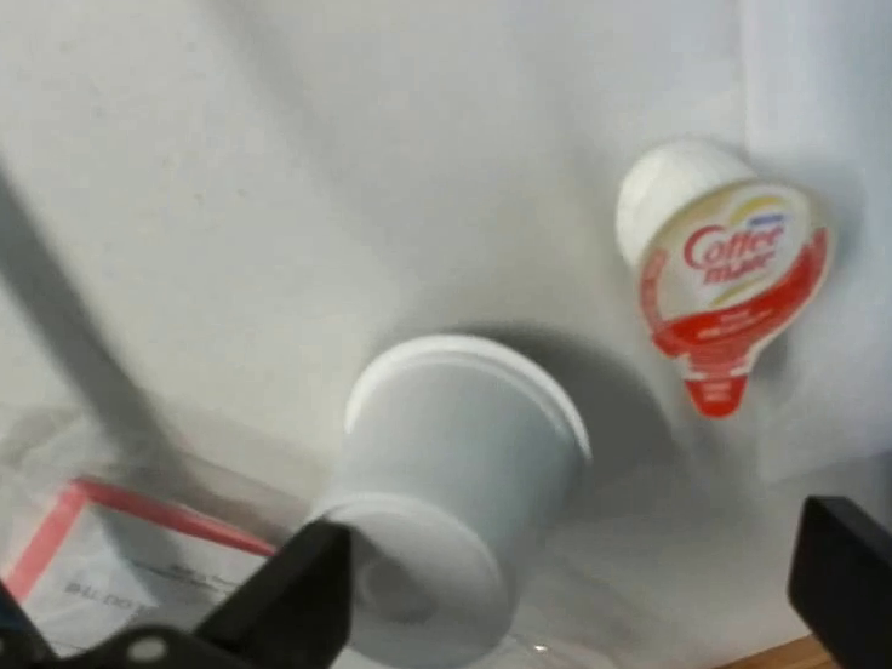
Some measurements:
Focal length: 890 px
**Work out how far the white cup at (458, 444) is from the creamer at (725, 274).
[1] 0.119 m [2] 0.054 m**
[2] 0.054 m

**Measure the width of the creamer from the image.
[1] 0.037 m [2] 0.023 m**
[1] 0.037 m

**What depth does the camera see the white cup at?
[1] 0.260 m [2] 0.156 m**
[2] 0.156 m

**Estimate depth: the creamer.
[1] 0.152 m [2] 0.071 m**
[1] 0.152 m

